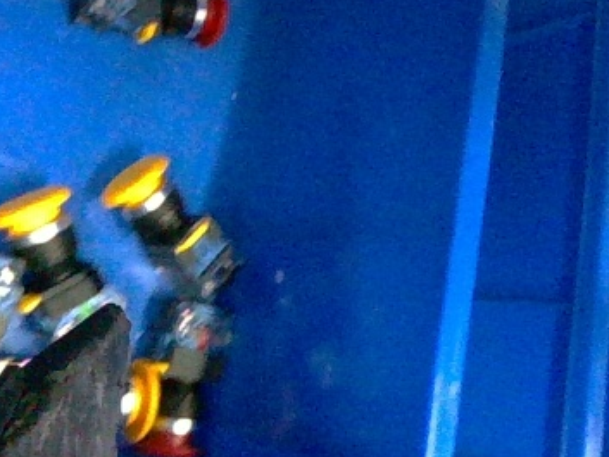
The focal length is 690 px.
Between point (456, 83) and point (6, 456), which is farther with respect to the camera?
point (456, 83)

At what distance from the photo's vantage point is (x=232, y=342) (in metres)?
0.371

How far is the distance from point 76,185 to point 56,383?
27.5cm

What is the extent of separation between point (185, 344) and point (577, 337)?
0.660ft

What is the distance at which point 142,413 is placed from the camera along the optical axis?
33.9 cm

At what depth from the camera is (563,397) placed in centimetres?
35.8

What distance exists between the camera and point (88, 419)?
0.298ft

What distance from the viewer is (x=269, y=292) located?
14.17 inches

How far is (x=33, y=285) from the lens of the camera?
0.312 meters

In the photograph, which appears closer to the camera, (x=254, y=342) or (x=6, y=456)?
(x=6, y=456)

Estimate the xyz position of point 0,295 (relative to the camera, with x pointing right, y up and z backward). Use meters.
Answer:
(-0.127, -0.028, -0.297)

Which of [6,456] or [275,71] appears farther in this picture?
[275,71]

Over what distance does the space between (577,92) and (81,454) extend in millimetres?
377

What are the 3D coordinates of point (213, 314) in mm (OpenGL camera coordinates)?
(-47, -45, -368)

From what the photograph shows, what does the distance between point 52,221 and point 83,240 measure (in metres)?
0.035

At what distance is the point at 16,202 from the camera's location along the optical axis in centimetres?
30.8

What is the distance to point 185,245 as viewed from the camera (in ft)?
1.151

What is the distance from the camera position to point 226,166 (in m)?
0.402

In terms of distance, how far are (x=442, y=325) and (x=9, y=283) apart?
18.3 centimetres

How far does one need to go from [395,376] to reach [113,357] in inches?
8.51

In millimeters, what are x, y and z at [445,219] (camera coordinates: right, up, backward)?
(62, 4, -297)
